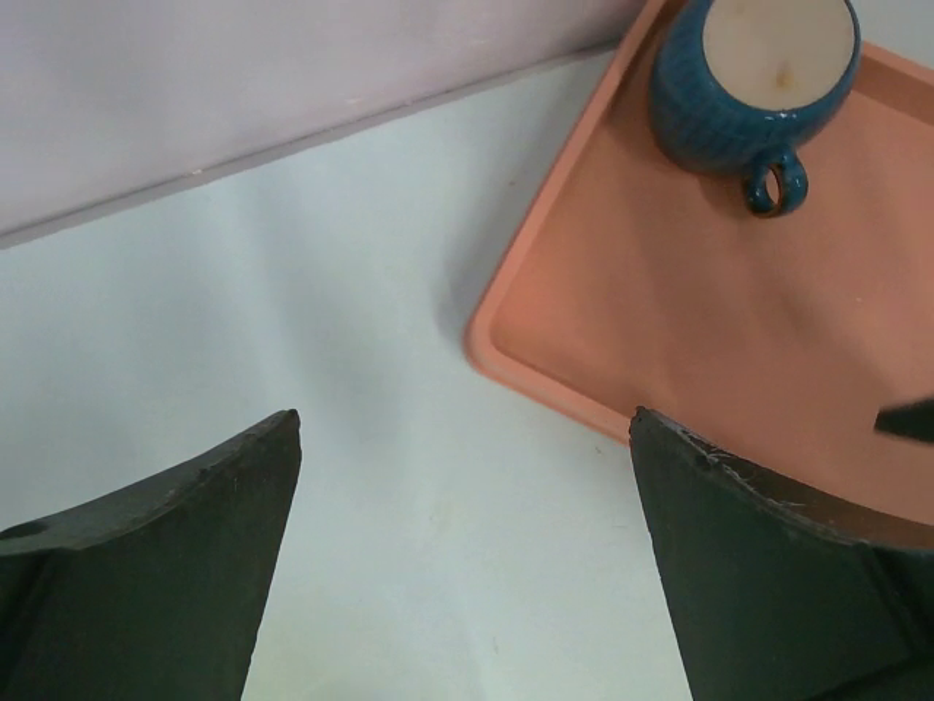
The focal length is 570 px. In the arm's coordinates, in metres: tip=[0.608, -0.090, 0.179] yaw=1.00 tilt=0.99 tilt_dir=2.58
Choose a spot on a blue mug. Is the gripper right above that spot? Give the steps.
Blue mug: pixel (755, 88)
Where the gripper would land: (469, 415)
Error right in the image ~ 0.119 m
Error up in the image ~ 0.132 m
Image right, in the arm's axes = (cos(yaw), sin(yaw)) = (cos(1.00), sin(1.00)) = (0.540, 0.841)
Image up, in the arm's axes = (-sin(yaw), cos(yaw)) = (-0.841, 0.540)
Move = error right * image right + error up * image up = 0.119 * (0.540, 0.841) + 0.132 * (-0.841, 0.540) = (-0.047, 0.171) m
Goal = tip + move = (0.608, -0.090) + (-0.047, 0.171) = (0.561, 0.081) m
Distance to move = sqrt((-0.047)**2 + 0.171**2) = 0.177 m
Lined up (within 0.02 m)? 0.177 >= 0.02, so no
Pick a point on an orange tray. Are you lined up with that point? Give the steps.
Orange tray: pixel (701, 323)
Where the gripper would land: (469, 415)
Error right in the image ~ 0.118 m
Error up in the image ~ 0.046 m
Image right, in the arm's axes = (cos(yaw), sin(yaw)) = (cos(1.00), sin(1.00)) = (0.540, 0.841)
Image up, in the arm's axes = (-sin(yaw), cos(yaw)) = (-0.841, 0.540)
Move = error right * image right + error up * image up = 0.118 * (0.540, 0.841) + 0.046 * (-0.841, 0.540) = (0.025, 0.124) m
Goal = tip + move = (0.608, -0.090) + (0.025, 0.124) = (0.633, 0.034) m
Distance to move = sqrt(0.025**2 + 0.124**2) = 0.126 m
Lined up (within 0.02 m)? 0.126 >= 0.02, so no
